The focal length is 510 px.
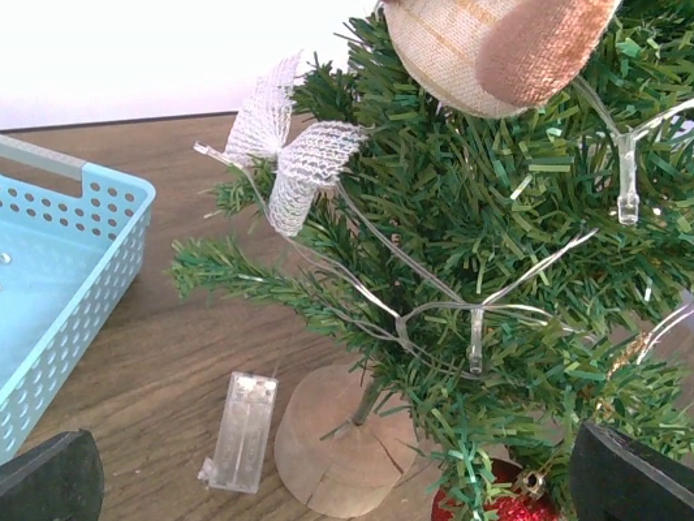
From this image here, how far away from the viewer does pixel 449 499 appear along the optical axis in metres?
0.183

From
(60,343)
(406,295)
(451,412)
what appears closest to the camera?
(451,412)

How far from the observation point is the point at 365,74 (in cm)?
18.6

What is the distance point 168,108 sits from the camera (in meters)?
0.691

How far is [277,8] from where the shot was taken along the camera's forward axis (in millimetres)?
698

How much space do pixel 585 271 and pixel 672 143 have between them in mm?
94

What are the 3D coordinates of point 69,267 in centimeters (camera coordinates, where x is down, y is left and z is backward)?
(0.6, 24.0, -43.2)

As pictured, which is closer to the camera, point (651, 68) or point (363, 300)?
point (651, 68)

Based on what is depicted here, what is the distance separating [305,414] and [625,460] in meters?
0.284

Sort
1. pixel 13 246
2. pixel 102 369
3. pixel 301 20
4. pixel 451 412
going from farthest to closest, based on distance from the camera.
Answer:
1. pixel 301 20
2. pixel 13 246
3. pixel 102 369
4. pixel 451 412

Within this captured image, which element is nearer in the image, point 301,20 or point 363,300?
point 363,300

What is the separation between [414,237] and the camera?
0.755 feet

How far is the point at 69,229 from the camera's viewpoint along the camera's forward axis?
0.444 meters

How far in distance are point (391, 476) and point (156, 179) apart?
405mm

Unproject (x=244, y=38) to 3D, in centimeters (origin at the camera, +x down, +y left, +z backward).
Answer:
(-30.2, 14.1, -69.6)

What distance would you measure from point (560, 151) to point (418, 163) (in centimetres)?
6.7

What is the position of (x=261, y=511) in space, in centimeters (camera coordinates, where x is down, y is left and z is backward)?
(16.8, 5.8, -33.5)

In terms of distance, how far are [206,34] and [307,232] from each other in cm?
51.6

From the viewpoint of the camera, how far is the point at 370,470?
1.082 feet

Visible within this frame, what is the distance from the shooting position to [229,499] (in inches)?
13.15

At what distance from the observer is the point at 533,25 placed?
0.108 meters

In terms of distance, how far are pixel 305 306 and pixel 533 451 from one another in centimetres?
13.0

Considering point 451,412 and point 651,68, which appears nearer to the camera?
point 651,68
